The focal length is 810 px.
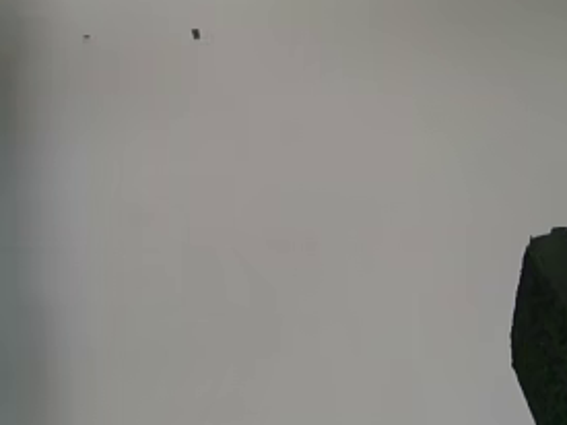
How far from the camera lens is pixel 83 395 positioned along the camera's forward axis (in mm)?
385

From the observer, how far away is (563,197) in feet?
1.356

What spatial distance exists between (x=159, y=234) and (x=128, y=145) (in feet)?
0.163

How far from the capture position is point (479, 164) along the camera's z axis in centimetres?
41.7

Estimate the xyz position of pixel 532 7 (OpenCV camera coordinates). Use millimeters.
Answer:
(137, -113, 438)

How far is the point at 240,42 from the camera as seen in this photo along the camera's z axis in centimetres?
42.9

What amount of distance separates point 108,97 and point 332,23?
127 millimetres

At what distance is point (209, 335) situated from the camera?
15.45 inches

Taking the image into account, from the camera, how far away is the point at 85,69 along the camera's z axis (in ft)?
1.390

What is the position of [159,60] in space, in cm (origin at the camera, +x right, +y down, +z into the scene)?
(-6.6, -8.1, 42.6)

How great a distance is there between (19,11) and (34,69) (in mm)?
35

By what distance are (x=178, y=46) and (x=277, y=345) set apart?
0.166m

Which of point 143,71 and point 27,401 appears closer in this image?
point 27,401

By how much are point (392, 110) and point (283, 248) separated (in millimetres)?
94

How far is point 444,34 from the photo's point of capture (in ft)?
1.421

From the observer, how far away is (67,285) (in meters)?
0.397

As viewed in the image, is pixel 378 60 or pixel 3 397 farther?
pixel 378 60

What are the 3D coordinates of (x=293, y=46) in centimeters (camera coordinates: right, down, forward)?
(0.5, -8.9, 42.9)

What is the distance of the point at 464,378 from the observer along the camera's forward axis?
391 mm

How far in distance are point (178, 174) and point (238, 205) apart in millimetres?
35
